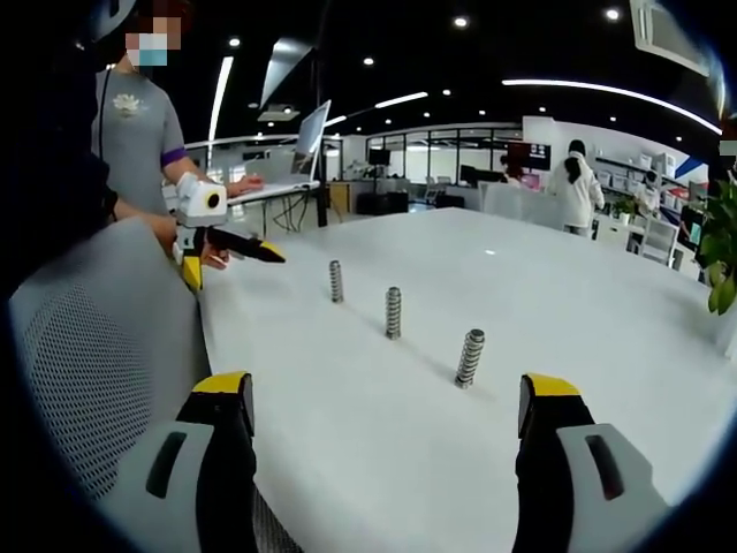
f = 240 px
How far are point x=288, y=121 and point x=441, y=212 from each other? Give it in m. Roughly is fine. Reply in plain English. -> In the real scene, point x=288, y=121 and point x=441, y=212 are separated by 5.26 m, point to point.
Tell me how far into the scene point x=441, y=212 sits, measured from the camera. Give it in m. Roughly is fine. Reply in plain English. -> Seen from the camera, point x=441, y=212 lies at a depth of 1.13 m.
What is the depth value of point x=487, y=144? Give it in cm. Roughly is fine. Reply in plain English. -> Point x=487, y=144 is at a depth of 439 cm.
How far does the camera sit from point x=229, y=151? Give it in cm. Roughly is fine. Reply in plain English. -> Point x=229, y=151 sits 439 cm from the camera.
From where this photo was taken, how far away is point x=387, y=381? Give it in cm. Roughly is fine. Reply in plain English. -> The camera sees point x=387, y=381 at a depth of 20 cm.
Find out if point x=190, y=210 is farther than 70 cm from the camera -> No
